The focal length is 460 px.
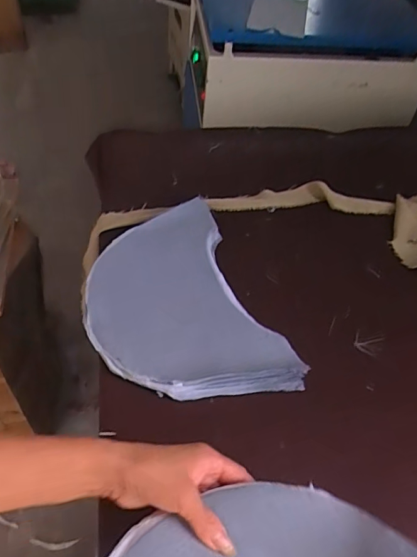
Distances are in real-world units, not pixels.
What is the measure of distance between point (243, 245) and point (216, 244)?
3.8cm

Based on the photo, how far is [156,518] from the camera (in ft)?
1.165

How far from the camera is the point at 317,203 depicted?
0.728 metres

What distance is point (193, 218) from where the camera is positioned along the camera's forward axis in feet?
2.127

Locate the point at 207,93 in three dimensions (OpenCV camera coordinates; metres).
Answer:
(-0.003, -0.408, 1.042)

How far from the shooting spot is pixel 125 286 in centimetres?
55.8

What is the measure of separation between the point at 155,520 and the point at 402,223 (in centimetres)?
56.0

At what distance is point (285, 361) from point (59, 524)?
0.921 meters

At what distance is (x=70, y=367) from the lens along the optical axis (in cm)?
136.5

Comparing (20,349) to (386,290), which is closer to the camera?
(386,290)

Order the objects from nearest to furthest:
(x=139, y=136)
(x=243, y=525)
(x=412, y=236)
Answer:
(x=243, y=525) < (x=412, y=236) < (x=139, y=136)

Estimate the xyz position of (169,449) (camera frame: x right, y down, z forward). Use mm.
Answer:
(-32, 139, 363)

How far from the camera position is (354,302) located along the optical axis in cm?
59.8

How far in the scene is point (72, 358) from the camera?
1366mm

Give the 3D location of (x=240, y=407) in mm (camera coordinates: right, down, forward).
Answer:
(36, 142, 498)

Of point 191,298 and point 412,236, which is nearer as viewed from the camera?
point 191,298

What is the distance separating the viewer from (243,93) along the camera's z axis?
3.477 feet

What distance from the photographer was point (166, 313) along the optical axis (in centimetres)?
54.3

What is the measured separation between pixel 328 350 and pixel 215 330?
5.49 inches

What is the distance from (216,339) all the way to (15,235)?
56.8cm

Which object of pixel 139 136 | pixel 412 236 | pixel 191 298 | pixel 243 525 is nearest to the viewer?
pixel 243 525

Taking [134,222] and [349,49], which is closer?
[134,222]

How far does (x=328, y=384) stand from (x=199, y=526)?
9.55 inches
